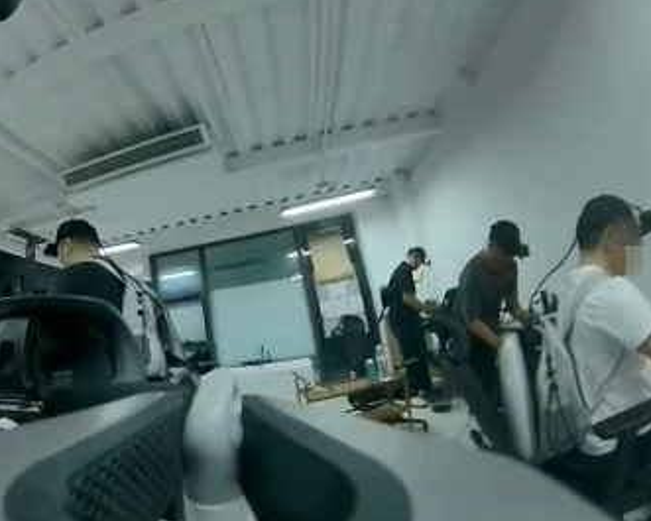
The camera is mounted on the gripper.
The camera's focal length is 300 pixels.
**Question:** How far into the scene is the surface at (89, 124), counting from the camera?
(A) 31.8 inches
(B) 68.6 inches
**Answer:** B

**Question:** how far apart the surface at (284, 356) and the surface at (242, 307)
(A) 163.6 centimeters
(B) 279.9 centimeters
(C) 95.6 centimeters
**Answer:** C

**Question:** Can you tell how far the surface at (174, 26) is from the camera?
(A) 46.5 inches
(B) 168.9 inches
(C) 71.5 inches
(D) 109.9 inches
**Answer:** A

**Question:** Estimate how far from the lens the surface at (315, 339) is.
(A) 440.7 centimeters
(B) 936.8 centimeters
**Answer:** A

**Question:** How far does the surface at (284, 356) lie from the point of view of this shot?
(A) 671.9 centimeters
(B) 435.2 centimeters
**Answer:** B

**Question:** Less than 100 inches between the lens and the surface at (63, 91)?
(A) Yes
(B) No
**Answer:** A

